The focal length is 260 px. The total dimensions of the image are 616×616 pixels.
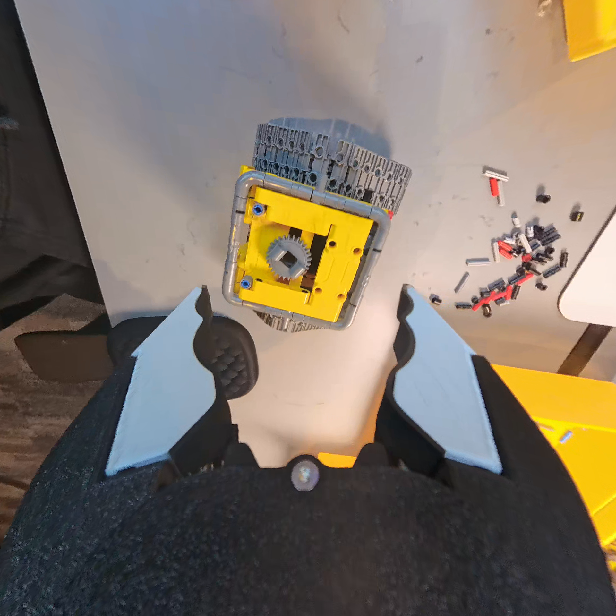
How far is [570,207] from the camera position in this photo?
252mm

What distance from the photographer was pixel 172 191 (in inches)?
10.07

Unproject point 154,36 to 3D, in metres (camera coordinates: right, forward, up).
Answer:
(-0.121, 0.205, 0.216)

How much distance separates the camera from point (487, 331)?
31.7cm

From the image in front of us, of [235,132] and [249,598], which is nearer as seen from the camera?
[249,598]

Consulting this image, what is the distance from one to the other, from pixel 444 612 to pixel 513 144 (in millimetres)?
317

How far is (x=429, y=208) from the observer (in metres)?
0.256

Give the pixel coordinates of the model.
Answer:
[306, 256]

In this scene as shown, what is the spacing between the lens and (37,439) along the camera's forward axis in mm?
1570

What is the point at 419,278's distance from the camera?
0.948ft

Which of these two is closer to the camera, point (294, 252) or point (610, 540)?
point (294, 252)

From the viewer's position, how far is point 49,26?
204mm

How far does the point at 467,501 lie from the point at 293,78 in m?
0.285

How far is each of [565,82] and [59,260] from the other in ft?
1.658

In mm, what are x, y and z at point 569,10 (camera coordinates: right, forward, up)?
(172, 170, 196)

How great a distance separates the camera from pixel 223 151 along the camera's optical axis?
0.787 ft

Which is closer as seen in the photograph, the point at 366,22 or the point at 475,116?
the point at 366,22

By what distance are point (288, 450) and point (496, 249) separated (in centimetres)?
40.6
